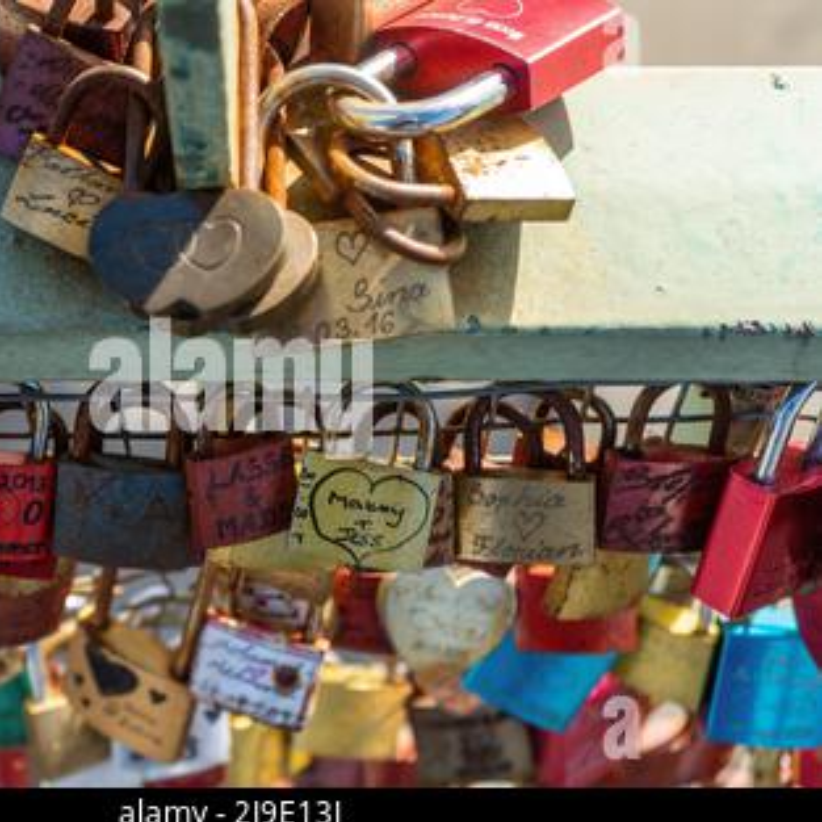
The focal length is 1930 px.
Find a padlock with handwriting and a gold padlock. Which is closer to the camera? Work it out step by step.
Padlock with handwriting: pixel (368, 505), depth ≈ 53.8 cm
Gold padlock: pixel (670, 655), depth ≈ 69.1 cm
Comparison: 53.8 < 69.1
Closer: padlock with handwriting
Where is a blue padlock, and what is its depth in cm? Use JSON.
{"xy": [537, 684], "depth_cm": 71.3}
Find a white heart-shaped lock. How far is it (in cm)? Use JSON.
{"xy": [445, 618], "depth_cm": 66.7}
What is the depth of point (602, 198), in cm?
49.0
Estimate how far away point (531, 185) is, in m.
0.47
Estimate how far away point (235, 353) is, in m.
0.48
